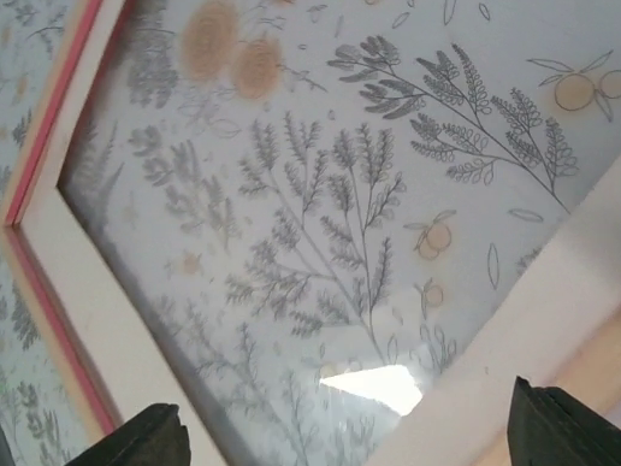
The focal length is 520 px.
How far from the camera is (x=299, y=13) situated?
0.735 feet

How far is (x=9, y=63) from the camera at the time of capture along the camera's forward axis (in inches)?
16.32

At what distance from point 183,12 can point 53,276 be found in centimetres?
17.8

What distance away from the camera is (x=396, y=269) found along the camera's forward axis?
0.18 metres

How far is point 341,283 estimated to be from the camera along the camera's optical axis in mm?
199

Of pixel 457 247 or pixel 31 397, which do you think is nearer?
pixel 457 247

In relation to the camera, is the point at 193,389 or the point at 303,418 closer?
the point at 303,418

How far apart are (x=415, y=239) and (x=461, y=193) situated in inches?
0.89

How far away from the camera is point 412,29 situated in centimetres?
18.8

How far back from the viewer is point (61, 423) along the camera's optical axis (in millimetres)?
328

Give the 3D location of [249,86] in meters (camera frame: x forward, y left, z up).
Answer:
(0.240, 0.027, 0.067)

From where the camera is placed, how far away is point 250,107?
0.24 metres

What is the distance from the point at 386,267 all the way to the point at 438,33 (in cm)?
8.5

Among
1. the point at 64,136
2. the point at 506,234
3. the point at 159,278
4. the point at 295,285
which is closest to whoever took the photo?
the point at 506,234

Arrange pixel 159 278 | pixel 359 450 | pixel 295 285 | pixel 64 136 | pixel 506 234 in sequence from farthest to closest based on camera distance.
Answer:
pixel 64 136, pixel 159 278, pixel 295 285, pixel 359 450, pixel 506 234

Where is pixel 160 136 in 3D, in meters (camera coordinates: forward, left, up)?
(0.281, 0.079, 0.051)

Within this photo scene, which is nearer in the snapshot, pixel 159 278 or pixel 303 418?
pixel 303 418

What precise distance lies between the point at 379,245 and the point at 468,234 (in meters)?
0.03

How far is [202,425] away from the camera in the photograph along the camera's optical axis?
24.0 cm

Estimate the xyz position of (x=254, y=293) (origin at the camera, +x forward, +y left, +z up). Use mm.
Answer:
(229, 24, -27)

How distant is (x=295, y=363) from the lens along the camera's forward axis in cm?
21.1

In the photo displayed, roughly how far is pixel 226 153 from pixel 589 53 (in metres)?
0.16
